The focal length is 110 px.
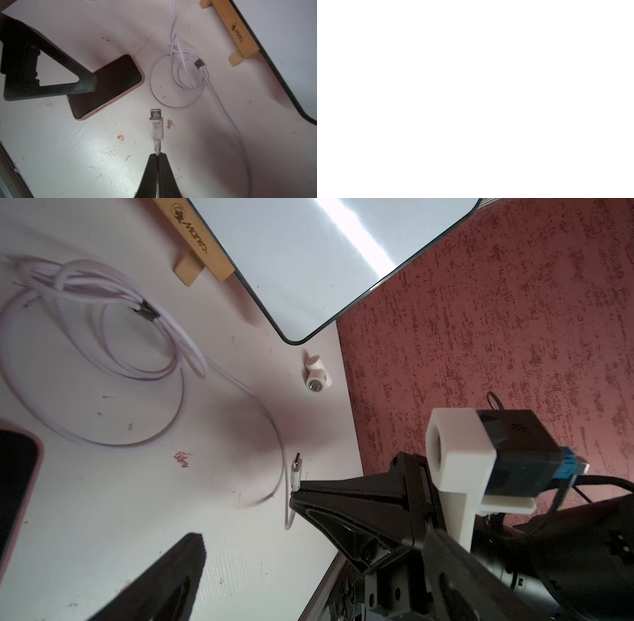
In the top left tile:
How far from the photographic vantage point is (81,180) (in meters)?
0.189

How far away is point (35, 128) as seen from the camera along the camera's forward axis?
8.56 inches

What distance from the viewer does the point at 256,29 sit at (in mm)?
177

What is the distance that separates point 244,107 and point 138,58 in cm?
23.1

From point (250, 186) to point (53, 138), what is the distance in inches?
13.82

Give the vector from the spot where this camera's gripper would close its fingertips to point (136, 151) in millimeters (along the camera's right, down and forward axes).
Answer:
(-37, 39, 102)

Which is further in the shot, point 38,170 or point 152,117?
point 38,170

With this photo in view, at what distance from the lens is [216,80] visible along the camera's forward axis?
223 millimetres

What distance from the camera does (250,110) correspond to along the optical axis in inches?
8.06

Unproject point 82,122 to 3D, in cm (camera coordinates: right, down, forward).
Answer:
(-14.4, 4.6, 21.6)

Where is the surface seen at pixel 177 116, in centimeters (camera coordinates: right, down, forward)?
(4.0, 3.4, 20.9)

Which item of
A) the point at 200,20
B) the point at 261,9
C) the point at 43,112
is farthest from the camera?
the point at 200,20

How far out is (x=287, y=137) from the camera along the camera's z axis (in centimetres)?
19.0

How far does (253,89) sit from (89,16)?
41.2 cm

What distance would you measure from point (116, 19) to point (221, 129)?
13.04 inches

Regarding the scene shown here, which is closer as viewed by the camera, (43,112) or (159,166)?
(159,166)

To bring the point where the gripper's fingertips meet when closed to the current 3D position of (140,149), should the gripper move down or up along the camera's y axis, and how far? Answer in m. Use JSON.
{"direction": "down", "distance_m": 0.037}

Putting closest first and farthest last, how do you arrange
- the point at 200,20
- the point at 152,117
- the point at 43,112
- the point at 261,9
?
the point at 152,117 → the point at 261,9 → the point at 43,112 → the point at 200,20

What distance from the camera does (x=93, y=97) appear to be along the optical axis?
0.720 feet

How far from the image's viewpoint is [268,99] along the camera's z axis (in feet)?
0.683

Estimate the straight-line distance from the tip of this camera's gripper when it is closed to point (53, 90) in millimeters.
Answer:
113

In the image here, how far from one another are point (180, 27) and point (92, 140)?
29.4 centimetres

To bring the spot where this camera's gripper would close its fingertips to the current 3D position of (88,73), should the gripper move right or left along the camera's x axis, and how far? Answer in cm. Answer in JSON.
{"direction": "left", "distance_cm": 6.8}

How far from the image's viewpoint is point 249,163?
0.183m

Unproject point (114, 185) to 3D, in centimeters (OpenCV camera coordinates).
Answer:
(-6.9, 13.7, 18.4)

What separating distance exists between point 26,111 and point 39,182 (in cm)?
13.1
